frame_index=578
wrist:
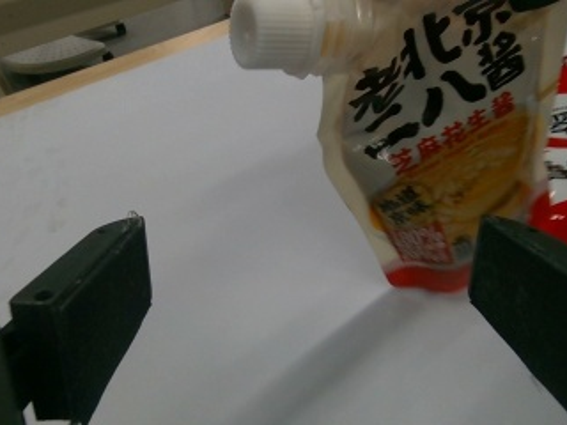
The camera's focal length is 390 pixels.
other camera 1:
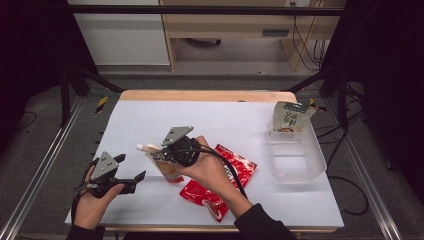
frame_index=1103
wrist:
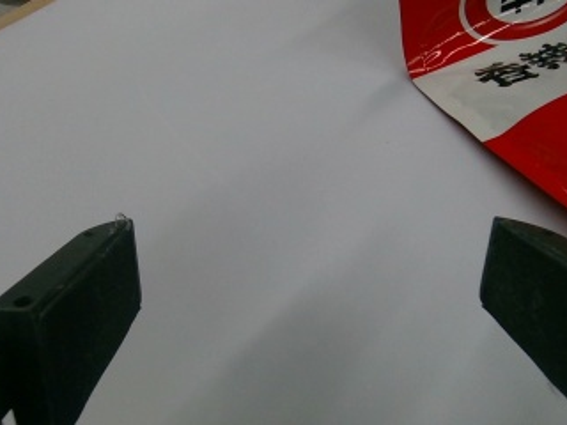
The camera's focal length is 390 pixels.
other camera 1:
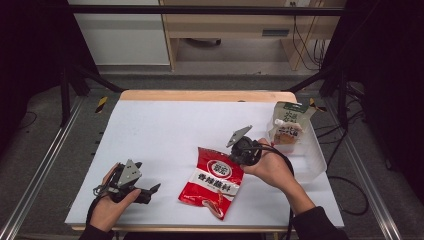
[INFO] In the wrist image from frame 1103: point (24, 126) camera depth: 24.0 centimeters.
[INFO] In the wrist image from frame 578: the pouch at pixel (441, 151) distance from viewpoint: 14.2 centimeters.
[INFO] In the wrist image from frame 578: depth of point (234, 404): 17.1 centimeters.
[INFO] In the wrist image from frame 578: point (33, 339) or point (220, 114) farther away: Point (220, 114).
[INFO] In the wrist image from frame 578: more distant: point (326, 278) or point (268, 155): Point (268, 155).
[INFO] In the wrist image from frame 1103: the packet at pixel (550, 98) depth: 17.6 centimeters.
